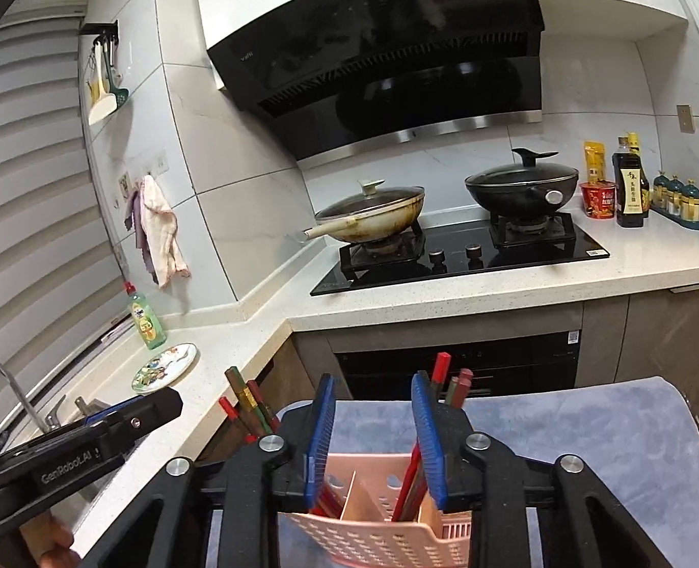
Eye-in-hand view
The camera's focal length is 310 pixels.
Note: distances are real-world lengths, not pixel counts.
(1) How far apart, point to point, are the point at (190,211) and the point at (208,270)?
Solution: 16.5 cm.
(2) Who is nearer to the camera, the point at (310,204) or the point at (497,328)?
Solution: The point at (497,328).
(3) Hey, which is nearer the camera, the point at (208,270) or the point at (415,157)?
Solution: The point at (208,270).
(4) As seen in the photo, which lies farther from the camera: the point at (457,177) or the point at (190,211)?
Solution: The point at (457,177).
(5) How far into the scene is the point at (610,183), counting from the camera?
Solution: 73.1 cm.
